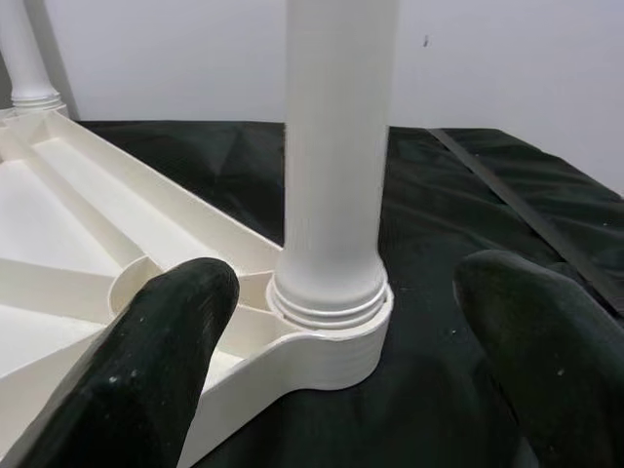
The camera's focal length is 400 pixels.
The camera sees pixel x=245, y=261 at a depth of 22.5 cm.
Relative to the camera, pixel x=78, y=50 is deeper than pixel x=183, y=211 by 18.1 cm.
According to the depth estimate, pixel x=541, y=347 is 6.8 cm from the camera.
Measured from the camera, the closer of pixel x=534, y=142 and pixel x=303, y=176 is pixel x=303, y=176.
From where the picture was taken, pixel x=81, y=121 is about 48.4 cm away.
